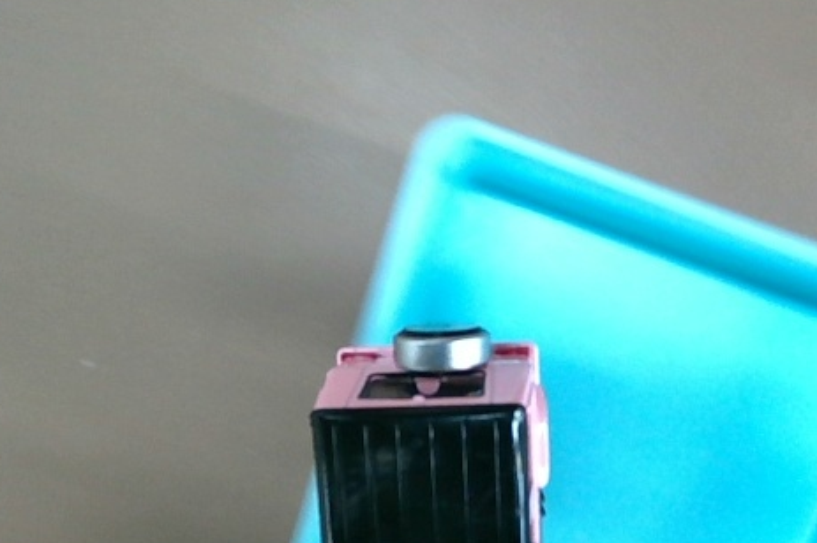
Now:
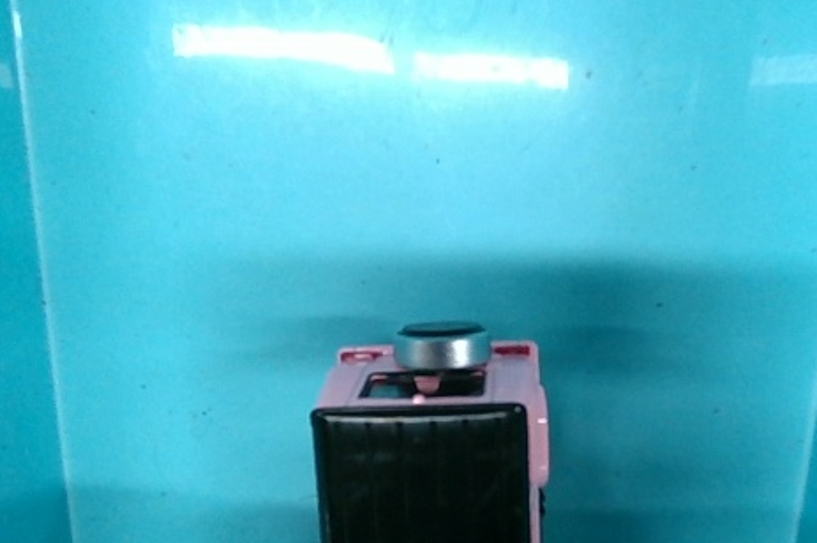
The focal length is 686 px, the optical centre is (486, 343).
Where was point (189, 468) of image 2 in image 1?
out of view
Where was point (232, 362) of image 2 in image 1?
hidden
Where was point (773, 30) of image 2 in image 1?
out of view
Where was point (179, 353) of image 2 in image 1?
hidden
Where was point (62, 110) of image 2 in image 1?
hidden
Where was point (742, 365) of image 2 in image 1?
out of view
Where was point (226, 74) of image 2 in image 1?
hidden
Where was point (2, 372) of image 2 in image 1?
hidden
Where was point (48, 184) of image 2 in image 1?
hidden
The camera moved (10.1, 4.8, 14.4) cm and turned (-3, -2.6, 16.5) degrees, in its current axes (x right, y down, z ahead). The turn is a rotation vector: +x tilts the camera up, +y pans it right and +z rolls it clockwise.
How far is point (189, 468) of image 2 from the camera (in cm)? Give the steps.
Same point in image 1: out of view, so can't triangulate
Depth by eye ≈ 20.0 cm
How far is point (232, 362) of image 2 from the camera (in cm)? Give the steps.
Same point in image 1: hidden, so can't triangulate
Depth by eye ≈ 19.4 cm
